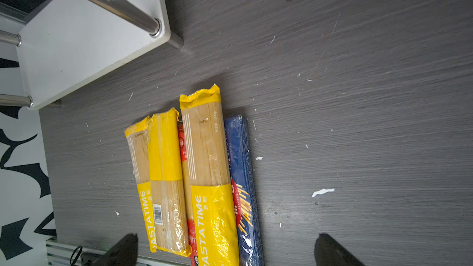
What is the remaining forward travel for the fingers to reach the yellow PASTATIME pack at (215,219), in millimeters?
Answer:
Approx. 153 millimeters.
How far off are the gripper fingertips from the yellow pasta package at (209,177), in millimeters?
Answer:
Distance is 216 millimeters.
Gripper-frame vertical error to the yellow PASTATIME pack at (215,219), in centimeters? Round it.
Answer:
Move 16 centimeters down.
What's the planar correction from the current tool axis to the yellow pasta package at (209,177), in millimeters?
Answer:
Move 39 millimeters to the left and 106 millimeters down.
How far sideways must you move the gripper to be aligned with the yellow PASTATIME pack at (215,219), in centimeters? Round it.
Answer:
3 centimeters to the left.
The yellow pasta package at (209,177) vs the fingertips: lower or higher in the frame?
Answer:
The yellow pasta package at (209,177) is higher in the frame.
